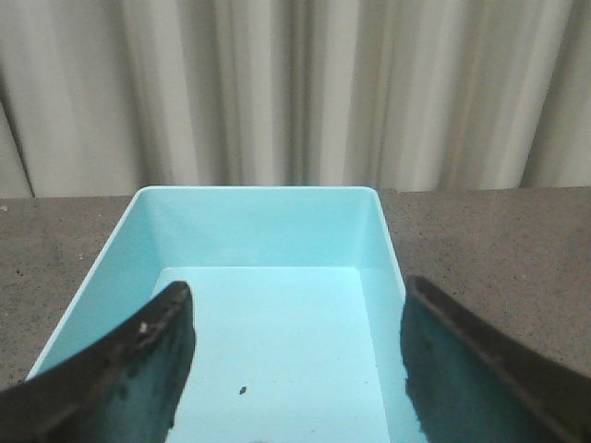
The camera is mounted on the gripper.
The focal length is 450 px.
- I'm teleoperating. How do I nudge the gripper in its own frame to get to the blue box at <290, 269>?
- left 0.001m / down 0.178m / forward 0.356m
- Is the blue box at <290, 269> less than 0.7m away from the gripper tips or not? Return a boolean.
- true
